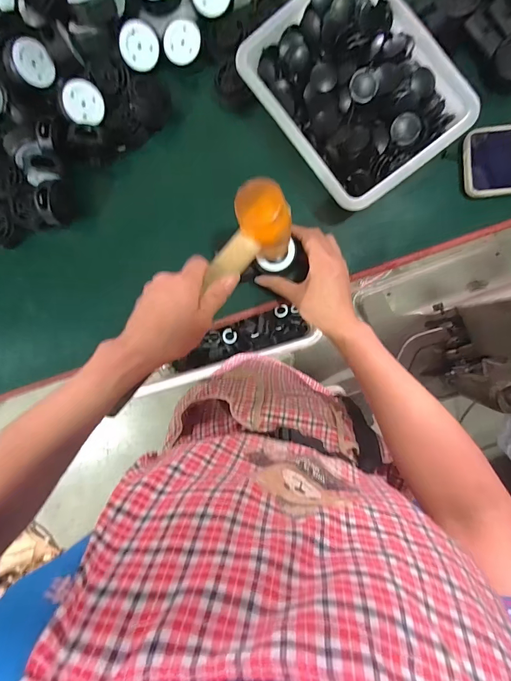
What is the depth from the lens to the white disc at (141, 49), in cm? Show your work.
Opposite edges: (138, 18), (138, 72)
Physical span across the view ~ 6.9 cm
Span in pixels = 72 - 18 = 54 px
Focal length ~ 360 px
Distance = focal length * physical span / span in pixels = 360 * 6.9 / 54 = 46.0 cm
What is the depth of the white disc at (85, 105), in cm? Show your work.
Opposite edges: (82, 78), (82, 125)
Physical span across the view ~ 5.9 cm
Span in pixels = 125 - 78 = 47 px
Distance = focal length * physical span / span in pixels = 360 * 5.9 / 47 = 45.2 cm
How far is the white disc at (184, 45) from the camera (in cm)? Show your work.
Opposite edges: (182, 19), (182, 67)
Physical span across the view ~ 6.1 cm
Span in pixels = 67 - 19 = 48 px
Distance = focal length * physical span / span in pixels = 360 * 6.1 / 48 = 45.8 cm
